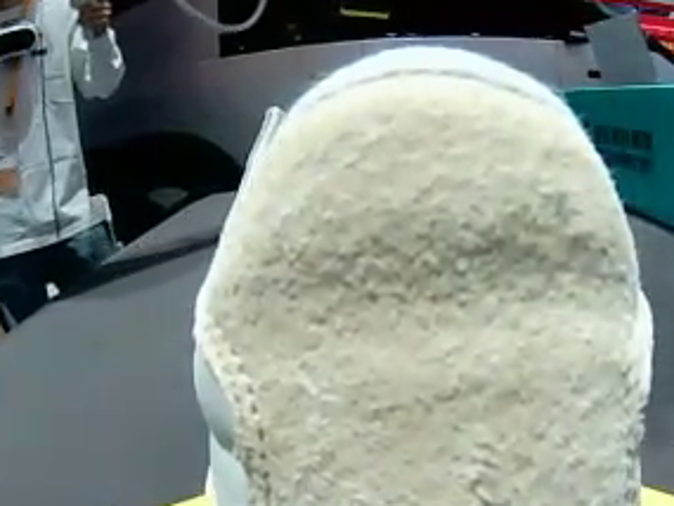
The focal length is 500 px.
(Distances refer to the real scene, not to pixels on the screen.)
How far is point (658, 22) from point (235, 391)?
613.5cm

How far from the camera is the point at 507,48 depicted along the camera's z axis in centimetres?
238.5

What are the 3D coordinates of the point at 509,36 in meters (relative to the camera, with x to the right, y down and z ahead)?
(0.863, -1.184, 2.401)

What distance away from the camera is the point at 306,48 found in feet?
8.051

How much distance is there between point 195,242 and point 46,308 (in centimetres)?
20.2

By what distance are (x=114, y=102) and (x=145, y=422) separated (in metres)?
2.777

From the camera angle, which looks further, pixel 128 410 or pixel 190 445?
pixel 128 410

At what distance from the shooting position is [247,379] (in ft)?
0.164

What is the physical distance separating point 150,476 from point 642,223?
1.529 feet

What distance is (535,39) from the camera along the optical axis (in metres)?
2.385

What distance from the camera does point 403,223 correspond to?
4.6 centimetres

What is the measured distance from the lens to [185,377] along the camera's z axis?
10.16 inches

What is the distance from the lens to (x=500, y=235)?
0.151 ft

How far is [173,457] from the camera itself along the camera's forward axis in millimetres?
189

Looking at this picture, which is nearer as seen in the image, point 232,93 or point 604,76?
point 604,76

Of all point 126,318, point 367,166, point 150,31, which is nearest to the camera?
point 367,166

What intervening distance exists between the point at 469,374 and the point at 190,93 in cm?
275.4

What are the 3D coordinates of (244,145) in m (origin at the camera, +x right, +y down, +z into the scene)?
(-0.491, -0.562, 2.564)

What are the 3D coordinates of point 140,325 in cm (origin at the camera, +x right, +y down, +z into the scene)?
(-14.6, 4.8, 34.7)

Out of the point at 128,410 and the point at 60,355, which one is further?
the point at 60,355

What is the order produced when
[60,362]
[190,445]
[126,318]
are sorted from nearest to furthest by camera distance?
[190,445]
[60,362]
[126,318]

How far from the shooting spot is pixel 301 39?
2.485 meters

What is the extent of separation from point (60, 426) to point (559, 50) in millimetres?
2778
